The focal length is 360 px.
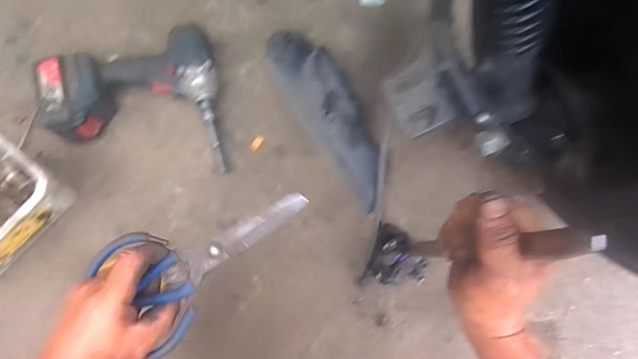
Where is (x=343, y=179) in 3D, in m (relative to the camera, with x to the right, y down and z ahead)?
(0.035, 0.000, 0.518)

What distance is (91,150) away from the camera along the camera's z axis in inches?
20.94

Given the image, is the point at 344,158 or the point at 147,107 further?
the point at 147,107

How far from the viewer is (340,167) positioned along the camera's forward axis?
1.703 ft

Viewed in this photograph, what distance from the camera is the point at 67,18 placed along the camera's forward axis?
0.614 metres

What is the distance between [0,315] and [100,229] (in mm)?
159

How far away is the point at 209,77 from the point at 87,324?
365mm

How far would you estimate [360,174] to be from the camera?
0.513 metres

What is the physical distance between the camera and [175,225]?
19.92 inches

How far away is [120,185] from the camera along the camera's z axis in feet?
1.713

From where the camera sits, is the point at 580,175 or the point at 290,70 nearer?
the point at 580,175

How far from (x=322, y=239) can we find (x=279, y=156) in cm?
14.0

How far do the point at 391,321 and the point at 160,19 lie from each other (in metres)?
0.609

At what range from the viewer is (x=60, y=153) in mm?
544

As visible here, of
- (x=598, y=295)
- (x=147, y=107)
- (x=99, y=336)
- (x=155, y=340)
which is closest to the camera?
(x=99, y=336)

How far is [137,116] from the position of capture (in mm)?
565

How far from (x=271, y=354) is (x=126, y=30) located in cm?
56.7

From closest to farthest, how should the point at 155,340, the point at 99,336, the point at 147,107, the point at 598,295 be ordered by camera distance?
the point at 99,336 → the point at 155,340 → the point at 598,295 → the point at 147,107

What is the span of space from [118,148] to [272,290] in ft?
1.032

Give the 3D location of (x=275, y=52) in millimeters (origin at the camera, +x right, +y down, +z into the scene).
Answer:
(-69, -203, 570)

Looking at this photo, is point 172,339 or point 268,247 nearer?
point 172,339

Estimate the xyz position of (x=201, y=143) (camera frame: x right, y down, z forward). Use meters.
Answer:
(-0.179, -0.055, 0.547)

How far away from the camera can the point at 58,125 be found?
0.483 metres
